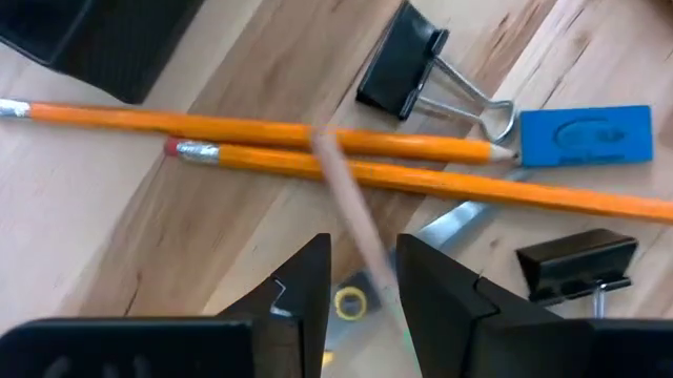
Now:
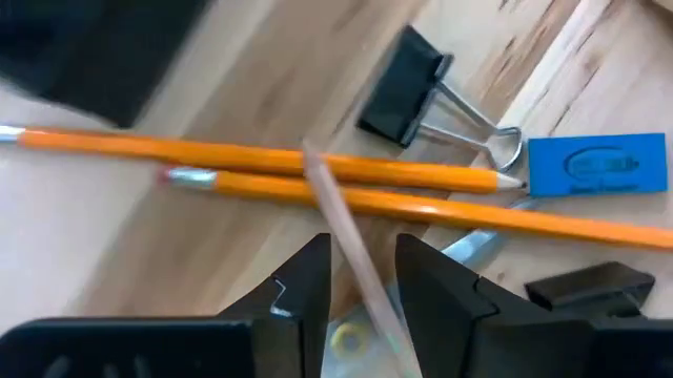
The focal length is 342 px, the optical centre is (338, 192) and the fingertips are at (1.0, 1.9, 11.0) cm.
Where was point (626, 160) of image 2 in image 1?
[612, 131]
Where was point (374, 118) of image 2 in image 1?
[374, 92]
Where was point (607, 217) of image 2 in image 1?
[595, 187]
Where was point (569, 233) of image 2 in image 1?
[559, 204]
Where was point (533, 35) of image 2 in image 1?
[526, 12]
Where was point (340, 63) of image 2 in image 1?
[338, 41]
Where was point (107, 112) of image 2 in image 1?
[114, 88]
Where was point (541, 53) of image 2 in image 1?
[532, 30]
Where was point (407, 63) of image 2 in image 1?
[404, 38]
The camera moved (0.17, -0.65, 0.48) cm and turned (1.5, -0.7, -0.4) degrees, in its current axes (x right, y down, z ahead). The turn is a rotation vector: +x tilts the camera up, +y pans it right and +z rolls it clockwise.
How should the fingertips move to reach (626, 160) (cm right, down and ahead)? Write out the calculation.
In image 1: (612, 131)
Lens distortion: small
With the camera's turn undone = (612, 131) rotated by (-1.5, 0.7, 0.4) degrees = (618, 142)
Disparity in y = 142 - 160 = -18 px
Pixels from centre = 142 - 192 = -50 px
Depth = (focal length * move down - pixels from centre * move ahead) / disparity = (342 * (-0.65) - (-50) * 0.48) / (-18) = (-222.3 - (-24)) / (-18) = -198.3 / (-18) = 11.0 cm
Right of the camera: about 9.4 cm
Down from the camera: about -1.1 cm
From the fingertips = (right, down, depth) - fingertips = (9.4, -1.1, 11.0) - (1.0, 1.9, 11.0) = (8.4, -3.0, 0.0) cm
If I closed now, would that point be between the fingertips? no
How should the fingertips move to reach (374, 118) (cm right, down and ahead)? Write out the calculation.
In image 1: (374, 92)
Lens distortion: small
With the camera's turn undone = (374, 92) rotated by (-1.5, 0.7, 0.4) degrees = (379, 102)
Disparity in y = 102 - 118 = -16 px
Pixels from centre = 102 - 192 = -90 px
Depth = (focal length * move down - pixels from centre * move ahead) / disparity = (342 * (-0.65) - (-90) * 0.48) / (-16) = (-222.3 - (-43.2)) / (-16) = -179.1 / (-16) = 11.2 cm
Right of the camera = (x - centre x) * depth / focal length = (374 - 338) * 11.2 / 342 = 1.2 cm
Down from the camera = (y - centre y) * depth / focal length = (118 - 192) * 11.2 / 342 = -2.4 cm
From the fingertips = (right, down, depth) - fingertips = (1.2, -2.4, 11.2) - (1.0, 1.9, 11.0) = (0.2, -4.3, 0.2) cm
If I closed now, would that point be between the fingertips? no
